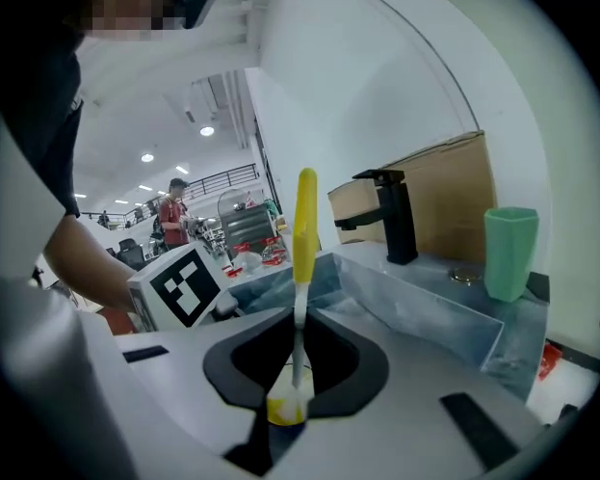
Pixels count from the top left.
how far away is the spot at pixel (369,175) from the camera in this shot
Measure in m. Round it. 0.22 metres
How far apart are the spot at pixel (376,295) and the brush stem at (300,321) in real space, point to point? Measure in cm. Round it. 24 centimetres
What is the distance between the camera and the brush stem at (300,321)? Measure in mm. 98 millimetres
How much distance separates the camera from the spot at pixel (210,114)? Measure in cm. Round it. 325 centimetres
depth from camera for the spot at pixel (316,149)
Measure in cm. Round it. 67 centimetres
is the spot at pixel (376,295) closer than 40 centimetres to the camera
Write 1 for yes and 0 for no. 1
